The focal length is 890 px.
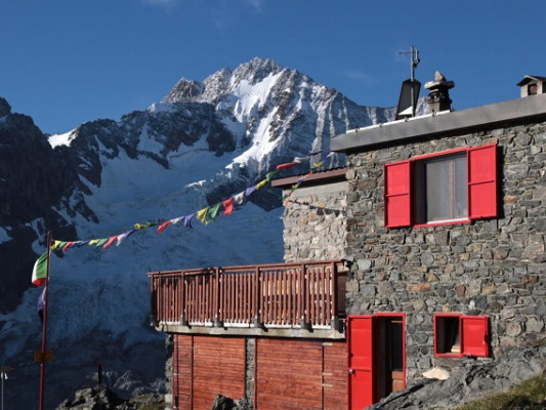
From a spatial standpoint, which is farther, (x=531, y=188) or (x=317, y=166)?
(x=317, y=166)

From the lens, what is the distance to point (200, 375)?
74.4 ft

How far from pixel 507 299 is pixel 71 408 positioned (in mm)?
16258

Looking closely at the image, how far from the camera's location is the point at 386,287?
1747 centimetres

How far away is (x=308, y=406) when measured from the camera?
19350 millimetres

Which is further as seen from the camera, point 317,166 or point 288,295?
point 317,166

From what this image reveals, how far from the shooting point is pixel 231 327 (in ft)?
69.6

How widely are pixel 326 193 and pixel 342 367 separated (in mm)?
7472

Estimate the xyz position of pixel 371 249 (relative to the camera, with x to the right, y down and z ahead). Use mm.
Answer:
(1966, 891, 17859)

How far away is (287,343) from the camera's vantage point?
20.0 m

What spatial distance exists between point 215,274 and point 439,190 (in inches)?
271

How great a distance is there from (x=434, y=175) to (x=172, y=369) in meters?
9.91

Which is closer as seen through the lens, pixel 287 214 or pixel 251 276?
pixel 251 276

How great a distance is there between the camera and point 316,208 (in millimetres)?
25400

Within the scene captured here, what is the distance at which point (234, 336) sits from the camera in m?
21.4

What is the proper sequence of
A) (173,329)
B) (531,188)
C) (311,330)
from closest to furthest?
(531,188) < (311,330) < (173,329)

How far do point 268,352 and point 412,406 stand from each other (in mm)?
6058

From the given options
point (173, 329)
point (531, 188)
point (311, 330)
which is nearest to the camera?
point (531, 188)

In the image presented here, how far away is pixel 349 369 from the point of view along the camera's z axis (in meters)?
18.1

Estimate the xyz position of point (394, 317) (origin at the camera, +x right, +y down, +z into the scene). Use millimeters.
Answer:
(2380, 2190, 17440)

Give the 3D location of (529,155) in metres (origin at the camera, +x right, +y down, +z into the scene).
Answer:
(4.45, -0.86, 15.53)

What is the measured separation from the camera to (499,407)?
12.6m

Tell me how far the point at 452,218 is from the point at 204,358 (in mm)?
8503
